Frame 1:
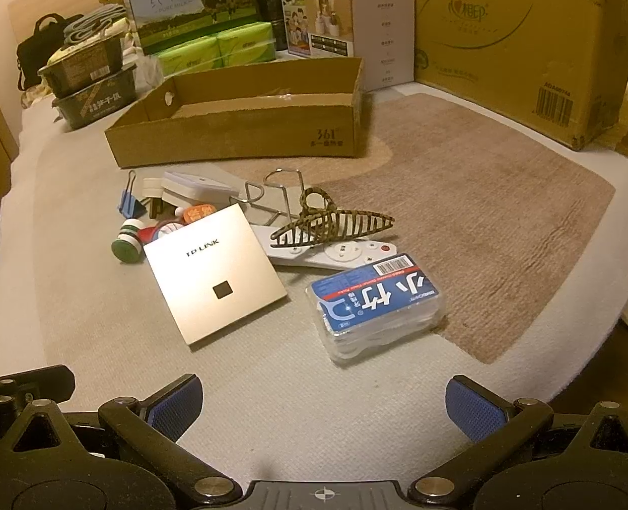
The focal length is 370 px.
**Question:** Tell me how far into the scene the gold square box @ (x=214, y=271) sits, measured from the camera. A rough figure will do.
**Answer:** around 28 cm

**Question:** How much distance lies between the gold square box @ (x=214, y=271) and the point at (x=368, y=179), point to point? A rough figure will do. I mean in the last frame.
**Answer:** around 19 cm

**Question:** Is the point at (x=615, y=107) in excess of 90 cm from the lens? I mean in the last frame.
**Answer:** no

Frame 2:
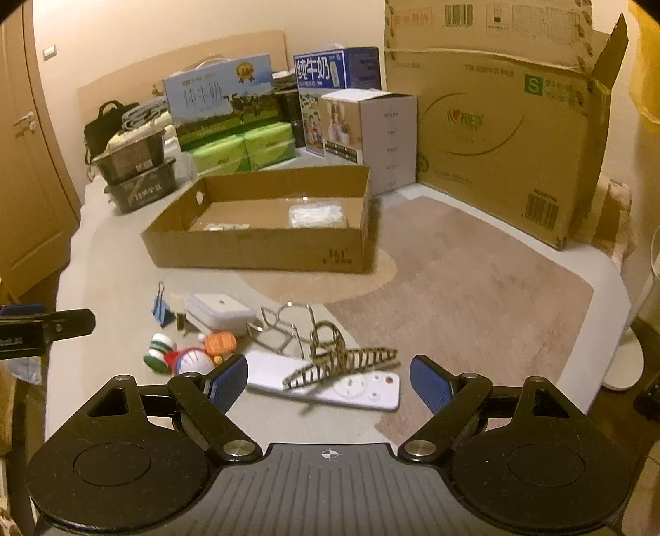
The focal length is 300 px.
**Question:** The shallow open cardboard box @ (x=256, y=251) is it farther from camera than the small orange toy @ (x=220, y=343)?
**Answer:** yes

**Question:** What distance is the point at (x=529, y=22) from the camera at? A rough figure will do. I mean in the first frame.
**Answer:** around 37 cm

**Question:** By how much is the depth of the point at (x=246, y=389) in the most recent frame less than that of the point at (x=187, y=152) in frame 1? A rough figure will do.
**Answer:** 17 cm

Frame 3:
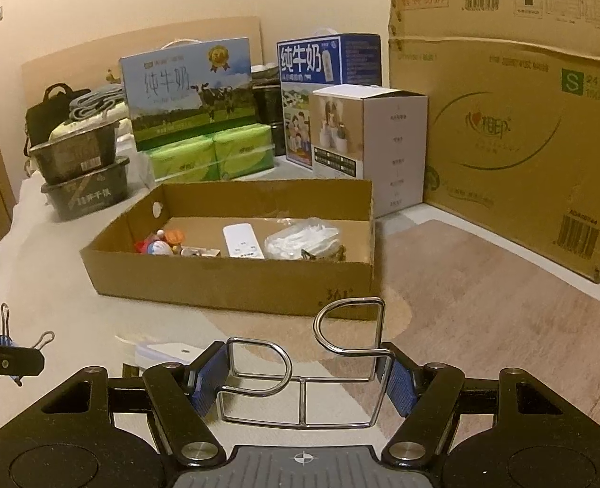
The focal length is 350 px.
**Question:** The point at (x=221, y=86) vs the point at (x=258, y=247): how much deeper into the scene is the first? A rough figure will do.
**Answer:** around 24 cm

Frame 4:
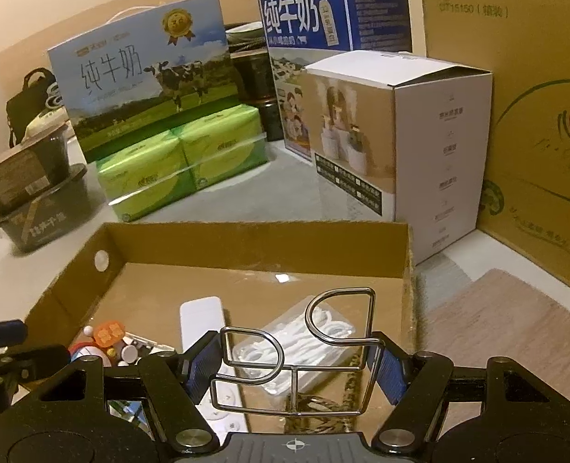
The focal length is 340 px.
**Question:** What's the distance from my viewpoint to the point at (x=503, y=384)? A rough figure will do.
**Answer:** around 7 cm

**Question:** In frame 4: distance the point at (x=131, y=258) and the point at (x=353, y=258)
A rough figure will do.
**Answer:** around 26 cm

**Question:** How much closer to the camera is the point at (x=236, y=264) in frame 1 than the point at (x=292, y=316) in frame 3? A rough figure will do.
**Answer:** 6 cm

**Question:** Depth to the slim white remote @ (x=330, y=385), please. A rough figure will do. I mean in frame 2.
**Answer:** around 26 cm

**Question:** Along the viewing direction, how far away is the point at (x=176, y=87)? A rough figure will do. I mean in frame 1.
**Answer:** around 59 cm

